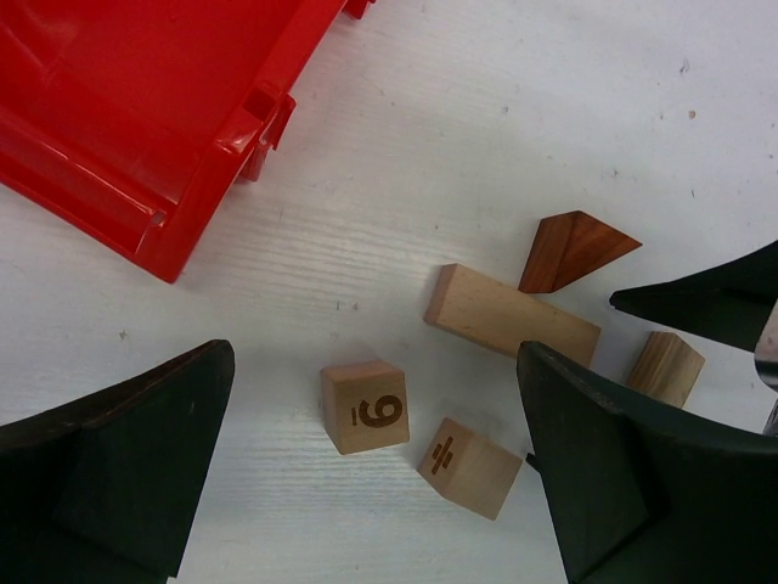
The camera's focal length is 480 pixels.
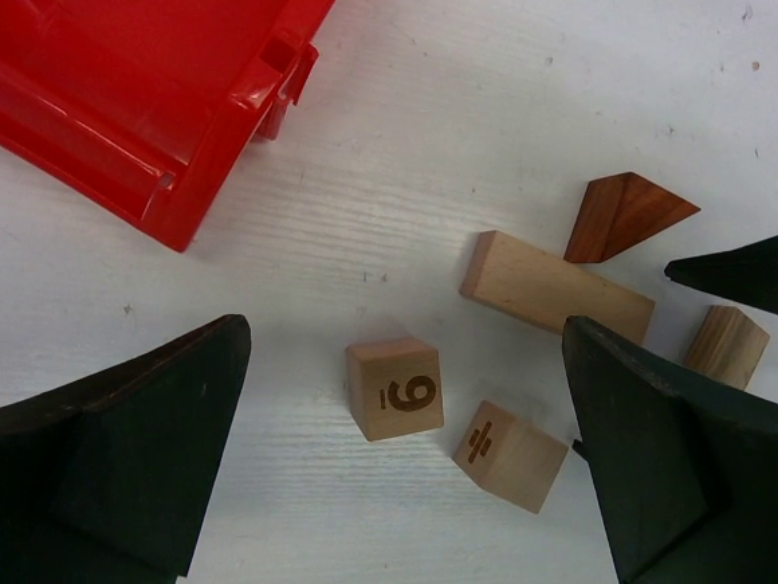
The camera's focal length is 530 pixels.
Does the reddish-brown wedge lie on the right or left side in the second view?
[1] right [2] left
1
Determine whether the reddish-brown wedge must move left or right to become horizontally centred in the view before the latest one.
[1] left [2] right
1
